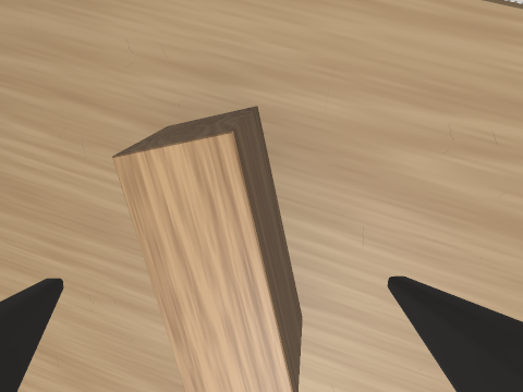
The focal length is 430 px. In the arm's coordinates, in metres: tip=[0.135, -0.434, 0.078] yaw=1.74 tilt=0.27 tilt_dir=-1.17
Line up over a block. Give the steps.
Block: pixel (216, 252)
Where the gripper would land: (241, 244)
Error right in the picture ~ -0.010 m
Error up in the picture ~ -0.004 m
Picture right, in the arm's axes = (cos(yaw), sin(yaw)) = (cos(1.74), sin(1.74)) = (-0.168, 0.986)
Picture up, in the arm's axes = (-sin(yaw), cos(yaw)) = (-0.986, -0.168)
Move = error right * picture right + error up * picture up = -0.010 * (-0.168, 0.986) + (-0.004) * (-0.986, -0.168) = (0.006, -0.009) m
Goal = tip + move = (0.135, -0.434) + (0.006, -0.009) = (0.141, -0.443) m
Distance to move = sqrt(0.006**2 + (-0.009)**2) = 0.011 m
Lined up before the move (within 0.02 m)? 0.011 < 0.02, so yes
